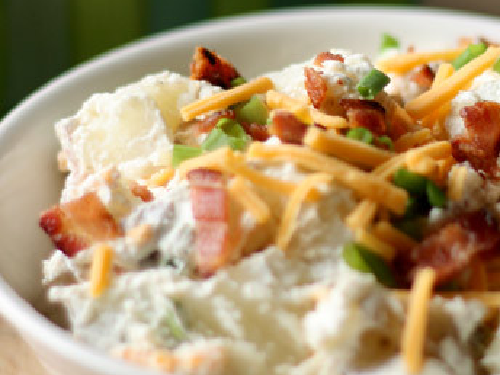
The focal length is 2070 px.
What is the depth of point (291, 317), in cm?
36.2
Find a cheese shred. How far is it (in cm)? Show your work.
Location: (417, 320)
Endpoints: (410, 374), (425, 266)
Size in the image = sqrt((425 - 410)^2 + (374 - 266)^2) = 109 px
Physical size ≈ 1.8 cm
Depth = focal length * physical size / size in the image = 2070 * 1.8 / 109 = 34.2 cm
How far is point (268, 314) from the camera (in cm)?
36.1
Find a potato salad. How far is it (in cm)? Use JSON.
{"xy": [342, 220], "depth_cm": 37.1}
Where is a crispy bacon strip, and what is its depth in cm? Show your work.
Location: (211, 218)
Endpoints: (207, 167), (212, 273)
Size in the image = sqrt((212 - 207)^2 + (273 - 167)^2) = 106 px
Physical size ≈ 1.9 cm
Depth = focal length * physical size / size in the image = 2070 * 1.9 / 106 = 37.1 cm
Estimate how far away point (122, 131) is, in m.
0.394
